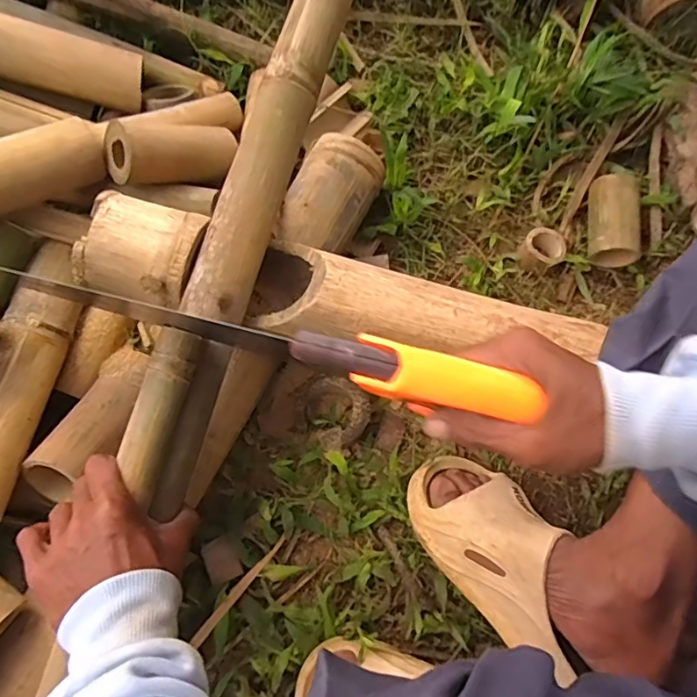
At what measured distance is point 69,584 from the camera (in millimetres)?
365

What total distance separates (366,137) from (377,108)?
0.179 feet

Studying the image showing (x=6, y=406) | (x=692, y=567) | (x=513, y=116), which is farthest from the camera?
(x=513, y=116)

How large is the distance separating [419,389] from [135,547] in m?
0.226

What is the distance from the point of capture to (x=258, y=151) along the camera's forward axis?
1.522 ft

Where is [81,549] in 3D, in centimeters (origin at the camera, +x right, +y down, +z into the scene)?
(-17.9, 13.5, 36.7)

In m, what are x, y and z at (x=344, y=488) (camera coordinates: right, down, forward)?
(-0.004, 0.143, 0.561)

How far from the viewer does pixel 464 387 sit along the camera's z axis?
30.6 centimetres

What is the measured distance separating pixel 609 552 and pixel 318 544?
0.883ft

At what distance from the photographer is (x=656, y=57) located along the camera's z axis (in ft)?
2.427

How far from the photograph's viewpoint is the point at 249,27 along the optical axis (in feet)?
2.447

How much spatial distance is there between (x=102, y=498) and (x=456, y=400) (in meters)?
0.254

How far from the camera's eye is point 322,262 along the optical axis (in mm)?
475

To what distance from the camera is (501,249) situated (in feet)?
2.158

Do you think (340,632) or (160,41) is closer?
(340,632)

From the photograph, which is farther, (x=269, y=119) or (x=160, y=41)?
(x=160, y=41)

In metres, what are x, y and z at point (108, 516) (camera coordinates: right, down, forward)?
(-0.163, 0.114, 0.371)

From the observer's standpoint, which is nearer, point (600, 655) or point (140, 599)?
point (140, 599)

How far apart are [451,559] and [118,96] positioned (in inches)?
23.37

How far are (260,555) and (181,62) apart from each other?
58.2 cm

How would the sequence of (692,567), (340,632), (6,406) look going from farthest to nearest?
(340,632)
(6,406)
(692,567)

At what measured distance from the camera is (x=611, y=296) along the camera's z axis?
2.133 feet

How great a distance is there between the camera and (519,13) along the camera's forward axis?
0.764 meters
